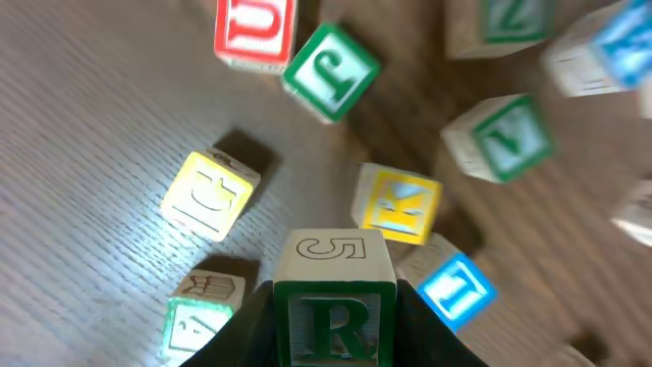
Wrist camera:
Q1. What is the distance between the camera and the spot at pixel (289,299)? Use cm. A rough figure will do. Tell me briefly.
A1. The distance from the camera to the spot at pixel (289,299) is 8 cm.

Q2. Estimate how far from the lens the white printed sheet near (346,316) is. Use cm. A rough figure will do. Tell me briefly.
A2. I can't tell, because I don't see any white printed sheet.

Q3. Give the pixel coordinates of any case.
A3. I don't see any case in this image.

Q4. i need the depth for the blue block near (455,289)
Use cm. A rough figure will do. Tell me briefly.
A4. The blue block near (455,289) appears at a camera distance of 16 cm.

